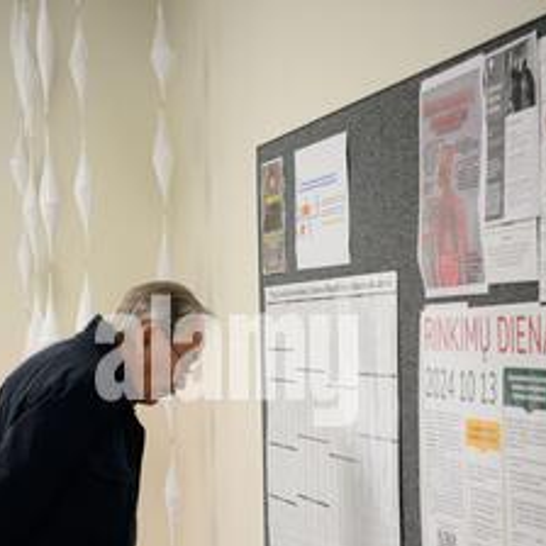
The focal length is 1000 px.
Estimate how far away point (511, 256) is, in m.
1.35
